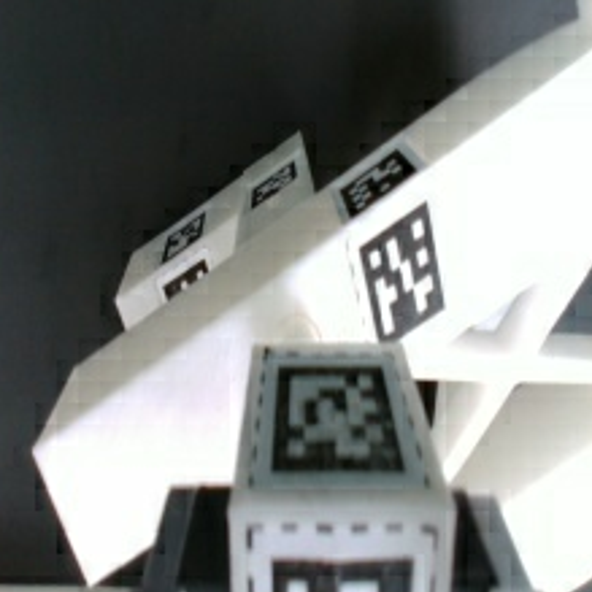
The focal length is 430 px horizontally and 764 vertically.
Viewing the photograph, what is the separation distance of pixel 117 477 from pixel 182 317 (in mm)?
31

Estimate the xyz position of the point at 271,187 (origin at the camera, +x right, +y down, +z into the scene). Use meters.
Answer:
(-0.010, -0.025, 0.173)

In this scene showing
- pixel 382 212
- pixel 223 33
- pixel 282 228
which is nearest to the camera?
pixel 382 212

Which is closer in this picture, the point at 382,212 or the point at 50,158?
the point at 382,212

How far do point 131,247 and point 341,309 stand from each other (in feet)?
0.442

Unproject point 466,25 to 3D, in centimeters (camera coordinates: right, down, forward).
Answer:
(8.1, -7.3, 20.3)

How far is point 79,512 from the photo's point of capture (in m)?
0.126

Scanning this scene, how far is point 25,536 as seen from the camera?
0.800 feet

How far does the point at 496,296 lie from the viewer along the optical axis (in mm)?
122

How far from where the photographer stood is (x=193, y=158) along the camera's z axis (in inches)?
8.14

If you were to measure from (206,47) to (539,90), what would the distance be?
0.140m

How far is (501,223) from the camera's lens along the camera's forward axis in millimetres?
118

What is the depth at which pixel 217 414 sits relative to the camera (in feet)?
0.402

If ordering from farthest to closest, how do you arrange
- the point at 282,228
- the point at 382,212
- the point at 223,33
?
the point at 223,33, the point at 282,228, the point at 382,212

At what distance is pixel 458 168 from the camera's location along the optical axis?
114 millimetres

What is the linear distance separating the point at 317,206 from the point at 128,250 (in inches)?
4.74

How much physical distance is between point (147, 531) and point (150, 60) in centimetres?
12.3

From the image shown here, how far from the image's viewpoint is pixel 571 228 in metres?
0.121

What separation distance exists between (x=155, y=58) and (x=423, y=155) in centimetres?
13.2

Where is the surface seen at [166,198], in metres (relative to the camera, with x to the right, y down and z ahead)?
(-0.064, -0.027, 0.210)

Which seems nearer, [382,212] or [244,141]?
[382,212]

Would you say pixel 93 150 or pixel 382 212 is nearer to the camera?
pixel 382 212

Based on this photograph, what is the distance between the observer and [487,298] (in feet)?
0.401
